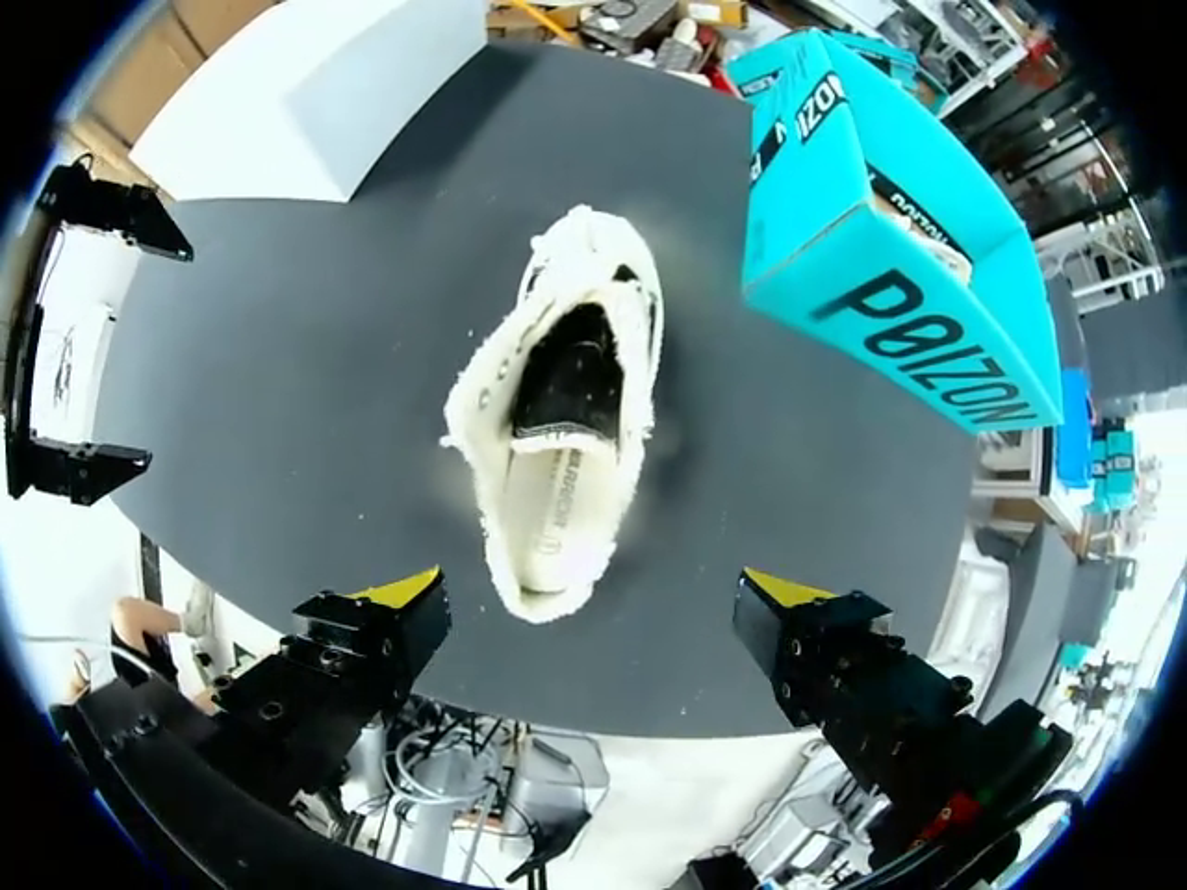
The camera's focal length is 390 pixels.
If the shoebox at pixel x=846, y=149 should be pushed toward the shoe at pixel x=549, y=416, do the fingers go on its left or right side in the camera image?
Right.
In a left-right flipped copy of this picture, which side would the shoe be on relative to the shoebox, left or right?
Right.
